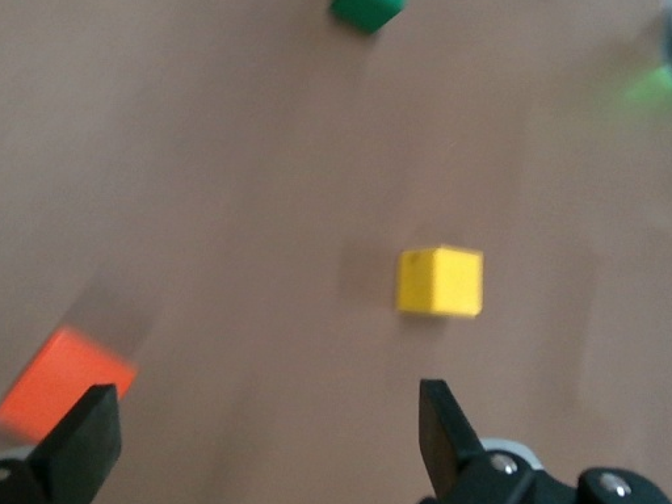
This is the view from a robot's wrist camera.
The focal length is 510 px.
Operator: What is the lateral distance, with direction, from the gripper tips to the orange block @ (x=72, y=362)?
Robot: Something like 4.6 inches to the left.
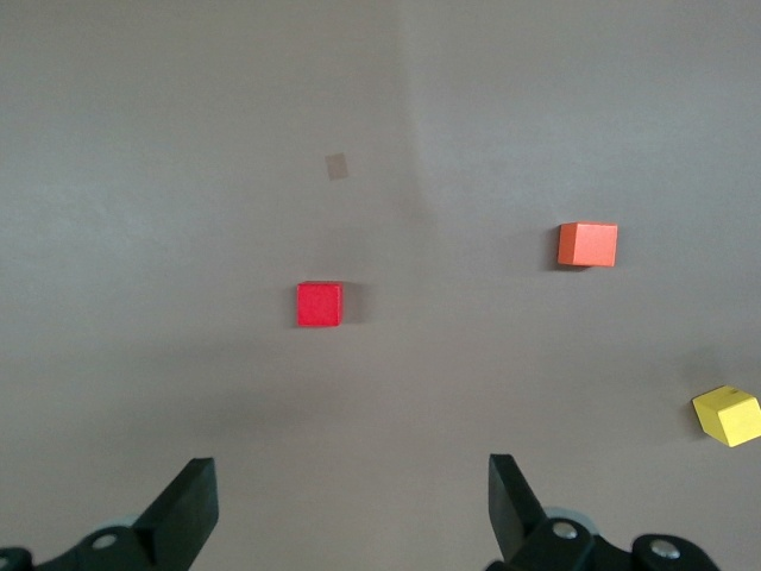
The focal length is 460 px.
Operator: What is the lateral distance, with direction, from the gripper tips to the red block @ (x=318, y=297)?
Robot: Something like 2.6 inches to the left.
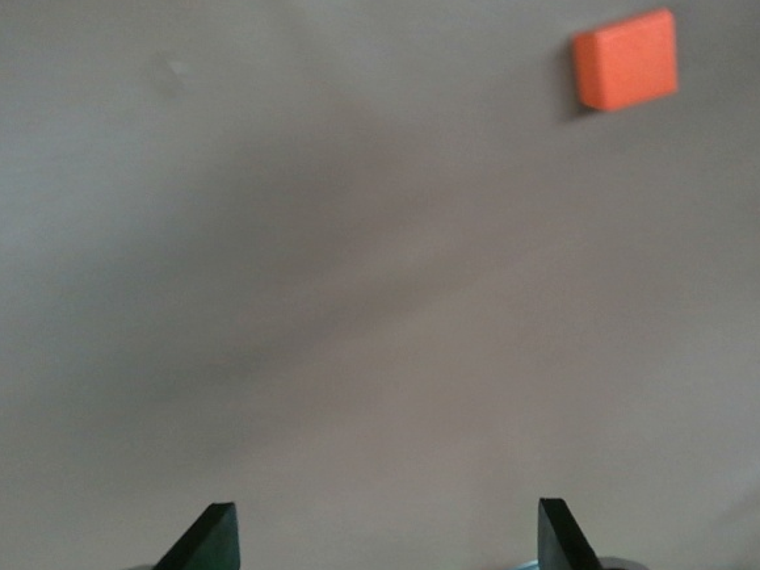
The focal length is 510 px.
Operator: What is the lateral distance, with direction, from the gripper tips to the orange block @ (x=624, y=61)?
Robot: Something like 5.6 inches to the right.
